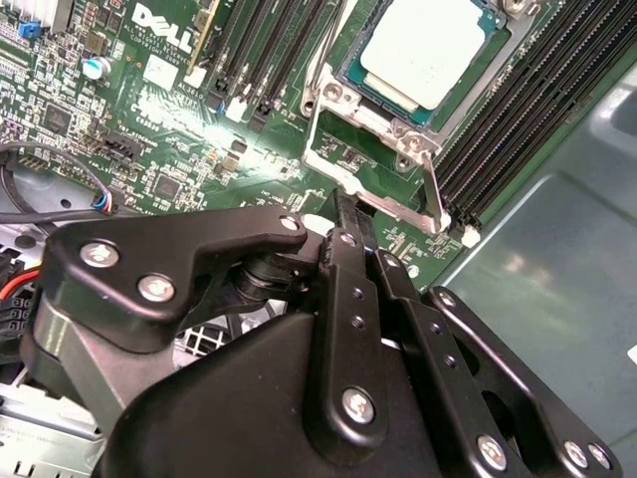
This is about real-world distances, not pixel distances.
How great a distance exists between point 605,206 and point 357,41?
0.414 ft

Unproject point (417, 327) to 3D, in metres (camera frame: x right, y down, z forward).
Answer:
(0.024, 0.021, 0.092)

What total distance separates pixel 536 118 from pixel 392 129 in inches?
2.80

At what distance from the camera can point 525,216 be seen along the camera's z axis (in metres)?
0.203

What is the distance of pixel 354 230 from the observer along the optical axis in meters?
0.141

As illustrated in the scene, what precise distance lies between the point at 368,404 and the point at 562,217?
16.1 cm

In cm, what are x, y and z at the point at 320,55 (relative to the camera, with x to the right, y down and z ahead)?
(0.2, -8.1, 17.4)

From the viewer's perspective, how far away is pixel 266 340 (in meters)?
0.076

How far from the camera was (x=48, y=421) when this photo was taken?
0.180m

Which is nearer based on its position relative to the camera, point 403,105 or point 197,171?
point 403,105

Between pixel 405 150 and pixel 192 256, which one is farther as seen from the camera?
pixel 405 150

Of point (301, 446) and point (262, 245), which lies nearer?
point (301, 446)

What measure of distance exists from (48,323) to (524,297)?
18.3 centimetres

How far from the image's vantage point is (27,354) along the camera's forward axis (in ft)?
0.250

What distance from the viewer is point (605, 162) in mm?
173

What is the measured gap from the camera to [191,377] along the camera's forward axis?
6.2cm

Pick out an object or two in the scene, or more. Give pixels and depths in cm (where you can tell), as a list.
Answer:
- thin silver window-frame cpu cover (374,118)
- thin silver metal lever (433,190): 19.1 cm

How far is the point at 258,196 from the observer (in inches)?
8.32
